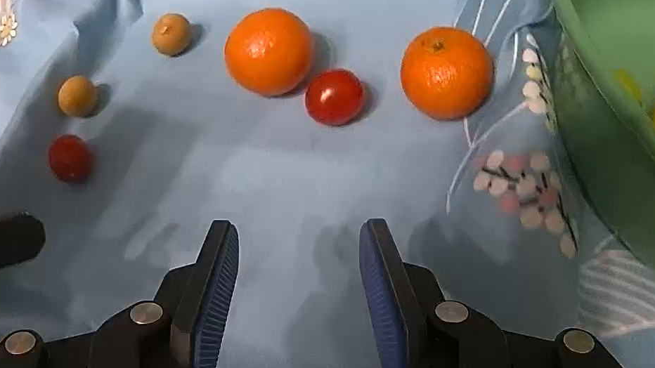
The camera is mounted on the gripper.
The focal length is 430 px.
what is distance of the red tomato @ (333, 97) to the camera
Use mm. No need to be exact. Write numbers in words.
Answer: One hundred ninety-four millimetres.
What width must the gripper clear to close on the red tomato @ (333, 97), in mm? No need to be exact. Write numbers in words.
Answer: Twenty-seven millimetres.
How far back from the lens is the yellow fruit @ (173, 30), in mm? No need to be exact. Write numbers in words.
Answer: Two hundred fifty-seven millimetres.
